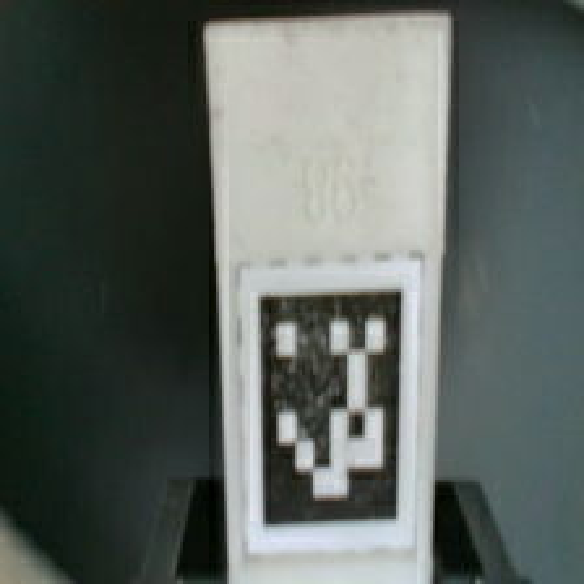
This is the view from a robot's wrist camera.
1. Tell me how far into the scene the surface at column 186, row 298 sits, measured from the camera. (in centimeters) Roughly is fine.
9 cm
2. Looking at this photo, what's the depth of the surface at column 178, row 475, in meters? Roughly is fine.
0.10 m
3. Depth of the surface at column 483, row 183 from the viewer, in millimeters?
98 mm
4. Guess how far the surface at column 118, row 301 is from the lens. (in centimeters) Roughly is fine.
9 cm
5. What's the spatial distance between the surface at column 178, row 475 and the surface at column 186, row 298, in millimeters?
25 mm
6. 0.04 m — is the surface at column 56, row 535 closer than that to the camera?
Nope
